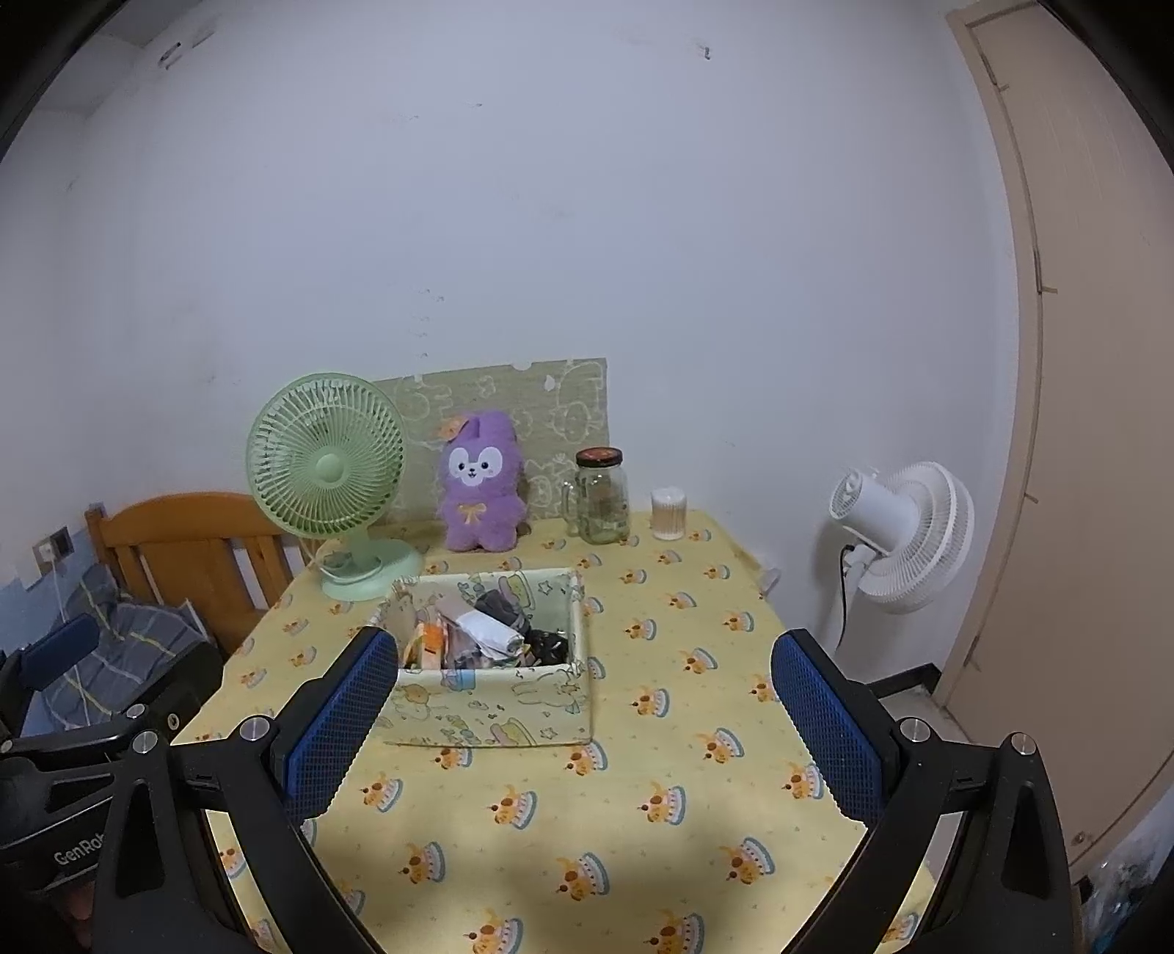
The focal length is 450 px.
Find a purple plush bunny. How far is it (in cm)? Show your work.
Location: (483, 508)
Edges: (482, 413), (482, 546)
Apparent size = 546 - 413 = 133 px
Real size ~ 21.8 cm
Depth = focal length * real size / apparent size = 450 * 21.8 / 133 = 73.8 cm
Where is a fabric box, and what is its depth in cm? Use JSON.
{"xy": [544, 704], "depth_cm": 33.0}
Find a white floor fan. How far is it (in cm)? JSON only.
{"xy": [910, 521], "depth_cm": 64.0}
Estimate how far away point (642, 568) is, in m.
0.635
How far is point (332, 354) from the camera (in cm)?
68.6
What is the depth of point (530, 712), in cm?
33.2
